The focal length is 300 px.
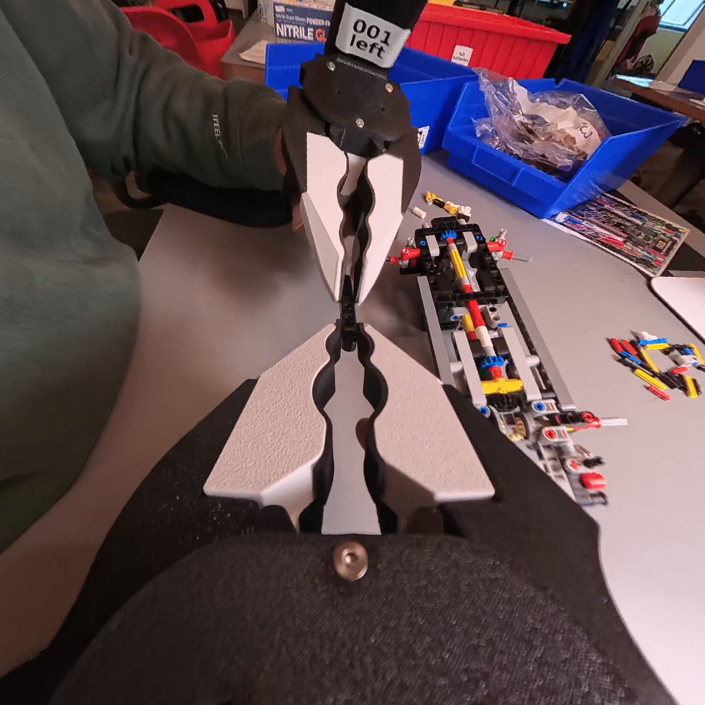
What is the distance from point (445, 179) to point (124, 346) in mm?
476

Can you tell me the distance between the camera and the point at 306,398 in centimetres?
8.8

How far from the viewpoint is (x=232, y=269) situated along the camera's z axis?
281mm

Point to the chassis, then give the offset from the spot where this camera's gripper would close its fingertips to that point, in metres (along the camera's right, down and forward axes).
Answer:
[492,343], offset (0.092, 0.008, 0.042)

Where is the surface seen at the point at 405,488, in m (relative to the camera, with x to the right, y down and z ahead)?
(0.012, 0.031, 0.068)

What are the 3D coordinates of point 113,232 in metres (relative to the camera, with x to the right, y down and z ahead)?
(-0.246, -0.123, 0.304)

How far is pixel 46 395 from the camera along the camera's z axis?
15.6 centimetres

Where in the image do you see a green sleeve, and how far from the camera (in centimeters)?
(160, 118), 28.8 centimeters

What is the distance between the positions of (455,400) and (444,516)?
0.119ft

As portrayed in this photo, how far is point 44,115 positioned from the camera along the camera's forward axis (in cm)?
20.0

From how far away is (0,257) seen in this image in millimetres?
153

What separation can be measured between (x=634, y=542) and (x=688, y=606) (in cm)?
3.3

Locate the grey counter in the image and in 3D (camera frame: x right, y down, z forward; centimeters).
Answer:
[236, 290], at (-10.4, -5.6, 26.6)

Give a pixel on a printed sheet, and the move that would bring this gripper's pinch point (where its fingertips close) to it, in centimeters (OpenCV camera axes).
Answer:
(622, 232), offset (38.3, -15.5, 26.7)

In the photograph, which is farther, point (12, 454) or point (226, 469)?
point (12, 454)

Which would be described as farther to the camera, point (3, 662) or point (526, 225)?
point (526, 225)

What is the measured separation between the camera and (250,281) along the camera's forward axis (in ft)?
0.901

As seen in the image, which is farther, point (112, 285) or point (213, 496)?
point (112, 285)

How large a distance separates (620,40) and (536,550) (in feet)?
21.689

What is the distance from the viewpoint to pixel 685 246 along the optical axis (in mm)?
423

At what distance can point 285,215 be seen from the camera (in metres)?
0.333
